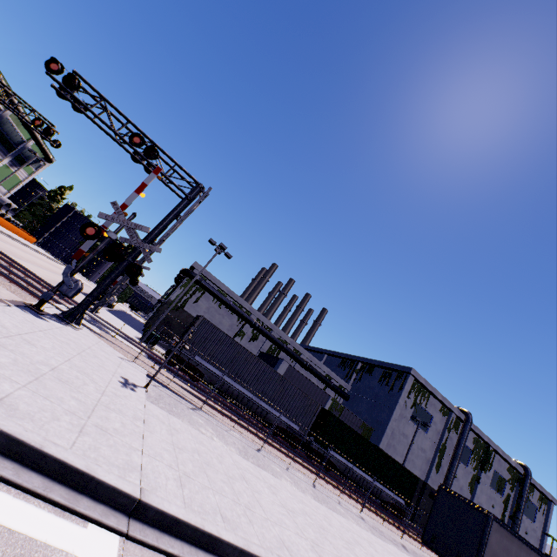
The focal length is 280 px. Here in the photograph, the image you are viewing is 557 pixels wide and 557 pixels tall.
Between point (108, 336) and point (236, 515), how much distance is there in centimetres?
1255

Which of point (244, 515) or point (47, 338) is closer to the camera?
point (244, 515)

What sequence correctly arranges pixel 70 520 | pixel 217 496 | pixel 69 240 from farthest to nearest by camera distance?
pixel 69 240, pixel 217 496, pixel 70 520

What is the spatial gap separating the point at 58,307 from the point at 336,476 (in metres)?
25.8

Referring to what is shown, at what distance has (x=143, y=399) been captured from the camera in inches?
349

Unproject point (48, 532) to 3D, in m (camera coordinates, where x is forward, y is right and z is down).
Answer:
(3.14, -2.60, 2.86)

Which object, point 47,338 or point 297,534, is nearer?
point 297,534

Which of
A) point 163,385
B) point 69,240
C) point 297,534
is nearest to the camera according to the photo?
point 297,534

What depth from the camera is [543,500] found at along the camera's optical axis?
47562 millimetres

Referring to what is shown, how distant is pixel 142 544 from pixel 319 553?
17.0 feet

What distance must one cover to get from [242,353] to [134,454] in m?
15.6

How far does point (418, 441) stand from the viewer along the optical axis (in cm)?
3734

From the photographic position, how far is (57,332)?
9.52 meters

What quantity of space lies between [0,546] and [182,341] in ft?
27.6

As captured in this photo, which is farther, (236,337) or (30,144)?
(30,144)

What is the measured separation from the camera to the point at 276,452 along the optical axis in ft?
53.5

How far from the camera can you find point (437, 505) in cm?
1446

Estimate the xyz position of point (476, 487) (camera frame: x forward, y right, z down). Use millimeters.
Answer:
(40469, 28771, 30415)

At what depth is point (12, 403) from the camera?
14.3ft

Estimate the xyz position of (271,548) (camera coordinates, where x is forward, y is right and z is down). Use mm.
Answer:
(5453, -145, 5291)

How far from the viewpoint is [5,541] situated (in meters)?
2.77

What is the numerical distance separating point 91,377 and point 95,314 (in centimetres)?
1355

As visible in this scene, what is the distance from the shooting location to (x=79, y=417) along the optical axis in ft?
17.4
